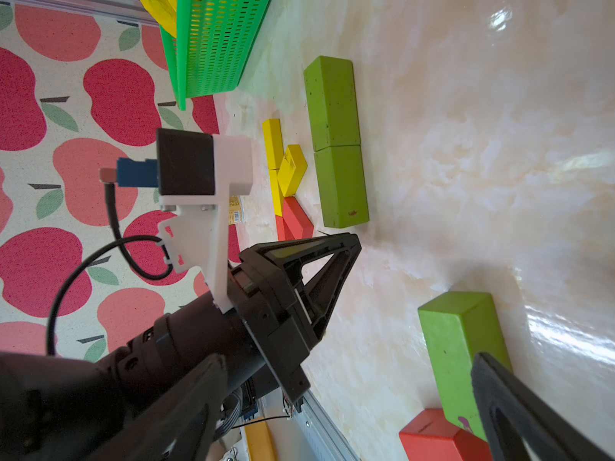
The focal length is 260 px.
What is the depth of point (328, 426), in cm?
38.5
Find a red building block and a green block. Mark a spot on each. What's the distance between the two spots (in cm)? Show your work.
Red building block: at (283, 229), depth ≈ 35.8 cm
Green block: at (339, 168), depth ≈ 20.5 cm
Difference in the image plane ≈ 9.4 cm
Depth difference = 35.8 - 20.5 = 15.3 cm
Distance = √(difference in the image plane² + depth difference²) = √(9.4² + 15.3²) = 18.0 cm
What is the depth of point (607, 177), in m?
0.100
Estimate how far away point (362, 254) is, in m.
0.240
